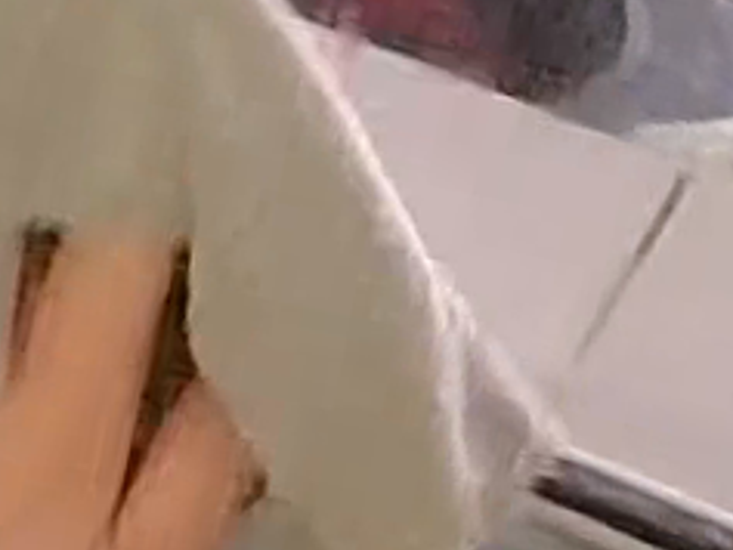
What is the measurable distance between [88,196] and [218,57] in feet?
0.111

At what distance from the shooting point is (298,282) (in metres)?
0.336

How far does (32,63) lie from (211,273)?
50 mm

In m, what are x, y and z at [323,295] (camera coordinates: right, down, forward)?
(-0.008, 0.004, 0.337)

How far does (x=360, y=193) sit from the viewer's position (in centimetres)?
33.2

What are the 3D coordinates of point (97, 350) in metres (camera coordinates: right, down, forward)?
(-0.049, 0.014, 0.338)

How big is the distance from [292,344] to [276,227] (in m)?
0.023

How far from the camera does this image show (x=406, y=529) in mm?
349

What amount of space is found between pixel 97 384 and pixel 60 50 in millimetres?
62

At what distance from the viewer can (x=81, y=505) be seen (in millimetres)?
345

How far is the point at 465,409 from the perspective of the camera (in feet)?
1.170

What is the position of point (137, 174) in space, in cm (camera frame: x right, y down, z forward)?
(-4.1, -1.8, 32.8)

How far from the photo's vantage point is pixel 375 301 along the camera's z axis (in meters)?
0.336

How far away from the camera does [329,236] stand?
13.10 inches

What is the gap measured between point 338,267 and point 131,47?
0.177 ft

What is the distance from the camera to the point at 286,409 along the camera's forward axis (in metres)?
0.345

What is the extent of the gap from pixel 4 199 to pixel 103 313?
2.8 centimetres

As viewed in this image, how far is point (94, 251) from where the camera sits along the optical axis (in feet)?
1.089
